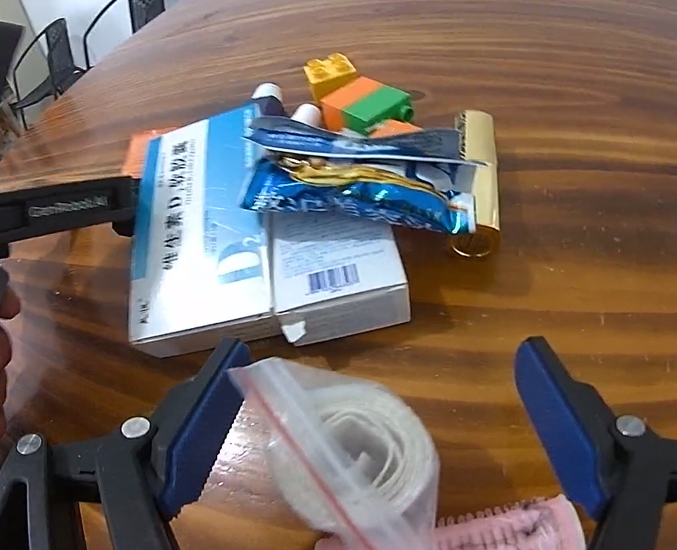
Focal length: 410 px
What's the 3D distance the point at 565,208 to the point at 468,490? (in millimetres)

131

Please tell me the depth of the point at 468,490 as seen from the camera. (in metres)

0.113

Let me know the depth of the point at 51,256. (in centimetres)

23.2

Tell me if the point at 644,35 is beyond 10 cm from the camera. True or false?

true

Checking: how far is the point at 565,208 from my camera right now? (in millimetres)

168

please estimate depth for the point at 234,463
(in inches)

5.3

